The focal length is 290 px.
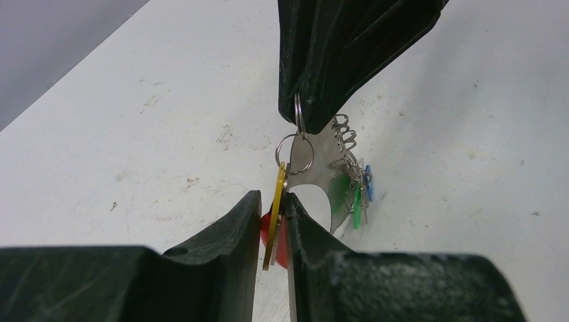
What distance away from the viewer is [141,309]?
33 mm

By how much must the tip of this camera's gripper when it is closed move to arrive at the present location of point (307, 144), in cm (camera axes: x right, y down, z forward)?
(1.8, -2.7, 0.3)

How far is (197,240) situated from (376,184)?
23.6cm

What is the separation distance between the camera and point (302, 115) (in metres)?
0.13

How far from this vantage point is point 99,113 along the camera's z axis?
0.42 meters

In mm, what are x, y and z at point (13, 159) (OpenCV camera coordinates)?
(-383, -7, 408)

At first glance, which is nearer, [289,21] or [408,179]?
[289,21]

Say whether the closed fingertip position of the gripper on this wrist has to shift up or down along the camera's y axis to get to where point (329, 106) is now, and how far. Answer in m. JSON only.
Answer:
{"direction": "up", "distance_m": 0.043}

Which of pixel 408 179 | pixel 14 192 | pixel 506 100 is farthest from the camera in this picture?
pixel 14 192

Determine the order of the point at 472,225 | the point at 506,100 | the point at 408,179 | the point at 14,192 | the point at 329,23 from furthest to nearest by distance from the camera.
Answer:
the point at 14,192
the point at 506,100
the point at 408,179
the point at 472,225
the point at 329,23

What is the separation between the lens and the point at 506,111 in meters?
0.30

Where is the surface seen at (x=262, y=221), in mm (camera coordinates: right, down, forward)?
(-9, 25, 127)

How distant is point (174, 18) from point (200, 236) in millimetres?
539

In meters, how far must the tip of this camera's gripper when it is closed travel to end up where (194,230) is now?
0.18

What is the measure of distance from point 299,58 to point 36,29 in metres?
0.57

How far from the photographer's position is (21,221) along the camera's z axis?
350 millimetres

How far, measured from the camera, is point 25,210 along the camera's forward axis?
1.175ft

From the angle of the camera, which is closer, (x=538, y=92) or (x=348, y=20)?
(x=348, y=20)

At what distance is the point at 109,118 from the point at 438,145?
0.43 metres

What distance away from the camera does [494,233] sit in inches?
9.70

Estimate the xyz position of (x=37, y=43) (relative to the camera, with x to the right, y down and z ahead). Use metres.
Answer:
(-0.413, -0.204, 0.483)

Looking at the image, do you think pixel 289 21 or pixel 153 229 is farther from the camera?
pixel 153 229

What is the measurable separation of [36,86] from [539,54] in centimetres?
73.8

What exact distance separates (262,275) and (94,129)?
0.32 metres

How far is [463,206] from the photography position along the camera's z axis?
0.26m

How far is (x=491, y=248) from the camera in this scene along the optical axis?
24.1cm

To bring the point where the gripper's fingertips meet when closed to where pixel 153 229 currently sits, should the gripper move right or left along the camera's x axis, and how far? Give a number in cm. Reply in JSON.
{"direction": "left", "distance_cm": 13.5}
